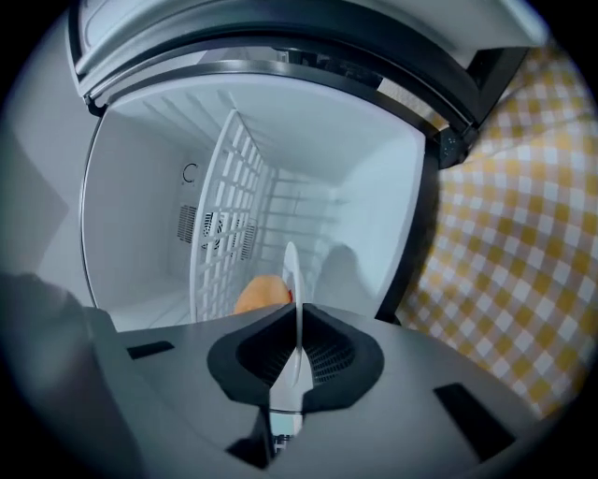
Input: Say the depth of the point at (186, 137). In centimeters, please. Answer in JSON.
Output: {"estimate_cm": 18.6}
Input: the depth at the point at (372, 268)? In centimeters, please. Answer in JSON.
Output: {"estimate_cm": 12.3}
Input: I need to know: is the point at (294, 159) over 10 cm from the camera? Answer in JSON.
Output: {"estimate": true}
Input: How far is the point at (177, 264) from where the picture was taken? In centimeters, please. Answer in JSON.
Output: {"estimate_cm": 31.0}
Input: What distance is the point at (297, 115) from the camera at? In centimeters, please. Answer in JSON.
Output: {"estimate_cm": 11.5}
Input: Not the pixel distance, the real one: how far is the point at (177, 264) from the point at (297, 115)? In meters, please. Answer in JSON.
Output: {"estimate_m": 0.431}
